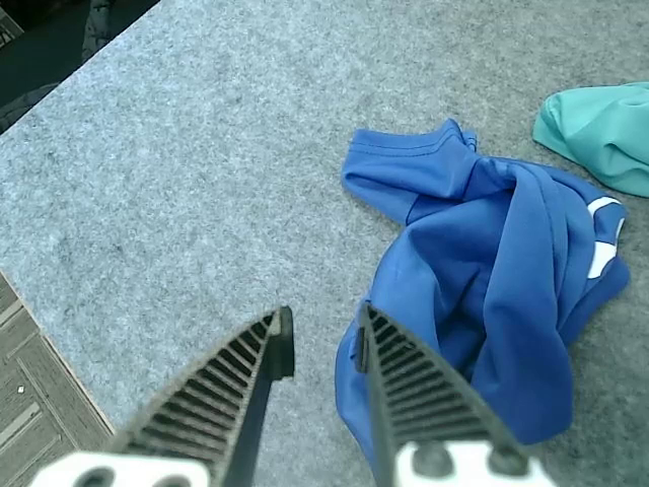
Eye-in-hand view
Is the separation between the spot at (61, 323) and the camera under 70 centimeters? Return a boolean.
true
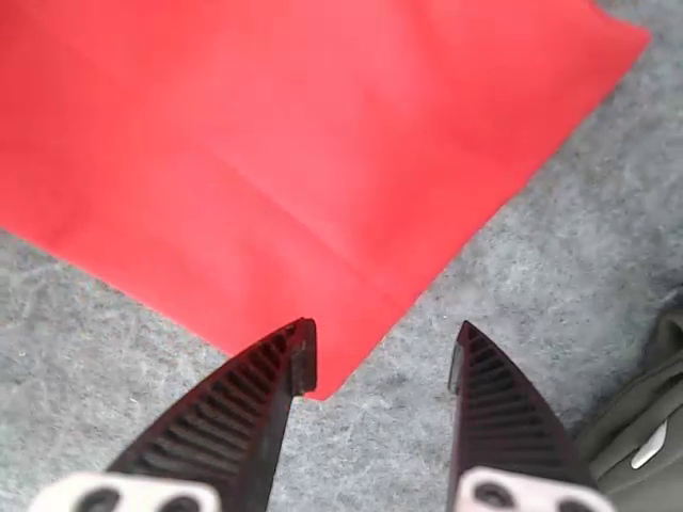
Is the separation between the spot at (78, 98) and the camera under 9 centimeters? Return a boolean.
false
